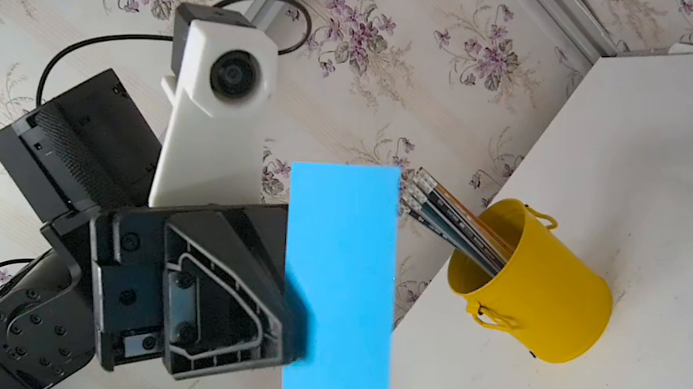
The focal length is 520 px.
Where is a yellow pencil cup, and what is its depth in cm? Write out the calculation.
Pixel: (546, 300)
Edges: (500, 330), (563, 245)
Size in the image = √((563 − 500)² + (330 − 245)²) = 106 px
True size ≈ 8.6 cm
Depth = focal length × true size / size in the image = 520 × 8.6 / 106 = 42.2 cm
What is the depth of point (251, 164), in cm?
22.9
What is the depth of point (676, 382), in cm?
37.6
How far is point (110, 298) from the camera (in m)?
0.220
